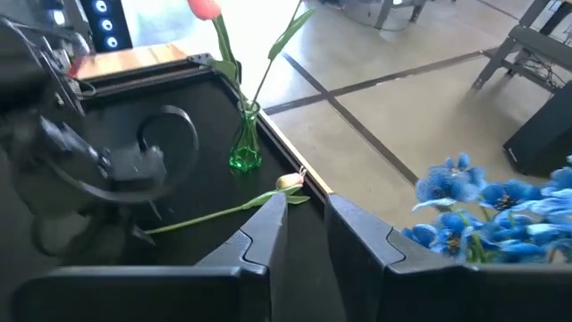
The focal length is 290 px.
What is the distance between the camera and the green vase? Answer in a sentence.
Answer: From the viewpoint of this photo, the green vase is 20.6 inches away.
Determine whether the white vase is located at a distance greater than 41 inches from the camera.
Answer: I don't see a white vase.
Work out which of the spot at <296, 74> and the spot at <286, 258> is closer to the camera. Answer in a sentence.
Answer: When the spot at <296, 74> and the spot at <286, 258> are compared by distance to the camera, the closer is the spot at <286, 258>.
